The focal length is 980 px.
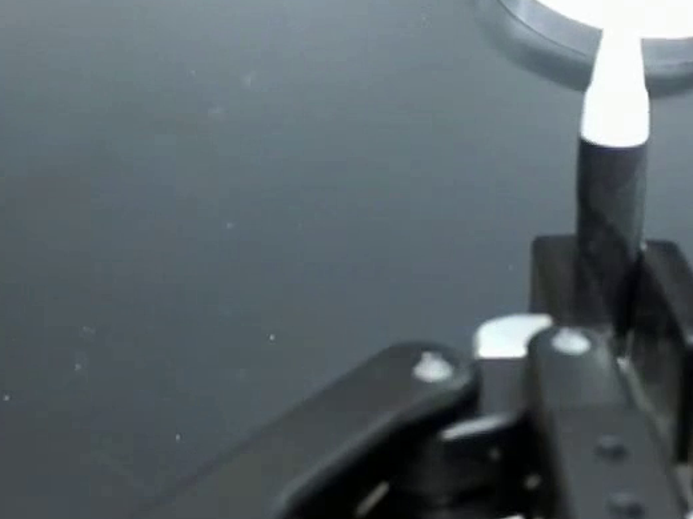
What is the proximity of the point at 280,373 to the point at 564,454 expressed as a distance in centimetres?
25.1

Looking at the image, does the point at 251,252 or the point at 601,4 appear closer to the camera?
the point at 251,252

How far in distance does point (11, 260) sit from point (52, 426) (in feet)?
0.244

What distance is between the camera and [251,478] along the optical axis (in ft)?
0.338

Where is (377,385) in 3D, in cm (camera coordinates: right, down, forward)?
(0.4, 1.5, 11.8)

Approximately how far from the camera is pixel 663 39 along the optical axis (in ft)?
1.551

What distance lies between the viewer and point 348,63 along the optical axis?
46.5cm

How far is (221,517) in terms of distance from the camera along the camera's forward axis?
0.320 ft

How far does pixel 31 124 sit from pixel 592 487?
1.210 ft

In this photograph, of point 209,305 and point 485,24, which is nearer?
point 209,305

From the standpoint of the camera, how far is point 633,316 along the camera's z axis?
0.161m

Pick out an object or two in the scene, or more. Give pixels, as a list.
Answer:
- pen (612, 190)

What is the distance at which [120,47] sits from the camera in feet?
1.501

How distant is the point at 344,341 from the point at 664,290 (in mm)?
217

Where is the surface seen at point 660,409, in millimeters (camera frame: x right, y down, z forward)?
(46, 22, 142)

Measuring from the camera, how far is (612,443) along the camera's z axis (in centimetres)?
9.8

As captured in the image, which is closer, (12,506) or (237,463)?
(237,463)

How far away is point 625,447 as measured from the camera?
9.8cm
